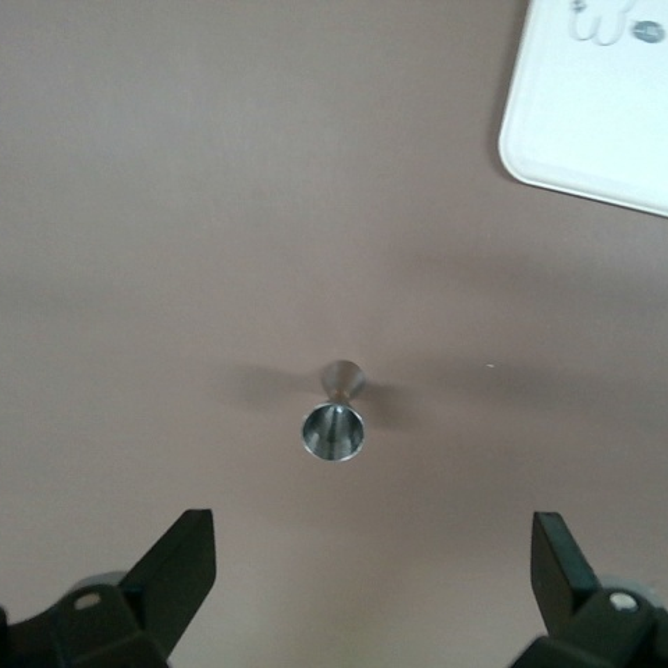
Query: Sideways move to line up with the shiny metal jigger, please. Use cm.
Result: 4.6 centimeters left
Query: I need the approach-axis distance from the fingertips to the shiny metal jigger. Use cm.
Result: 24.4 centimeters
